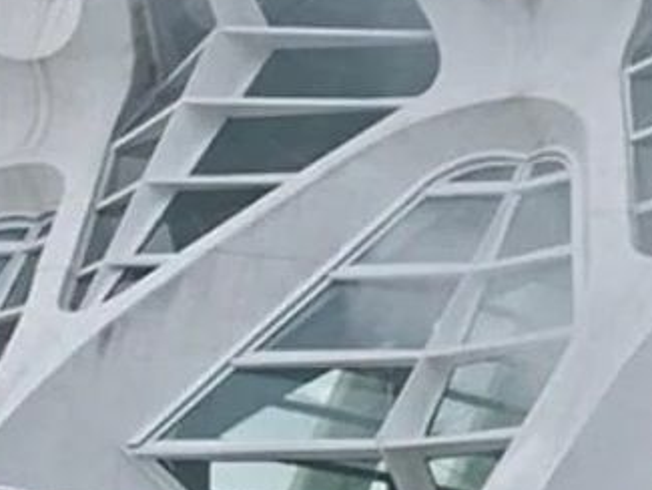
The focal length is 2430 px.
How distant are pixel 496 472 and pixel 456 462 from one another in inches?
61.9

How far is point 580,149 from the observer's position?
17822 mm

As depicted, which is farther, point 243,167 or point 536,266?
point 243,167

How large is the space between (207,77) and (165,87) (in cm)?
127

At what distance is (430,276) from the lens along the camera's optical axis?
17767 millimetres

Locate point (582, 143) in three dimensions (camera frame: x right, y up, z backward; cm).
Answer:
(183, 73, -1773)

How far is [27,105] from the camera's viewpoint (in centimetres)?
2315

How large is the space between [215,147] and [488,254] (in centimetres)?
393

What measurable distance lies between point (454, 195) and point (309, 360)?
200 centimetres

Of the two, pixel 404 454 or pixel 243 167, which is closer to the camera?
pixel 404 454

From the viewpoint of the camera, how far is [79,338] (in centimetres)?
1821

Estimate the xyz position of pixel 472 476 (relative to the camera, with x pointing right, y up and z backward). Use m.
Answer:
(0.96, -1.52, -16.12)

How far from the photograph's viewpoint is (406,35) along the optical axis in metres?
20.3

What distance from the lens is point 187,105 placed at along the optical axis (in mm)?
20966

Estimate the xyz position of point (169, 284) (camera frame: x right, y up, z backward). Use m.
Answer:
(-1.18, -0.30, -18.35)

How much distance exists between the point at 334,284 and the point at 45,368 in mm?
2250

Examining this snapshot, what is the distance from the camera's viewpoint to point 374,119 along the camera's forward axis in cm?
2017

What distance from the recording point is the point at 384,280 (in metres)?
18.0

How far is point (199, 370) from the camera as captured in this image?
18.1m

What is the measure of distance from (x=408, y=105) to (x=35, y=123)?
492cm
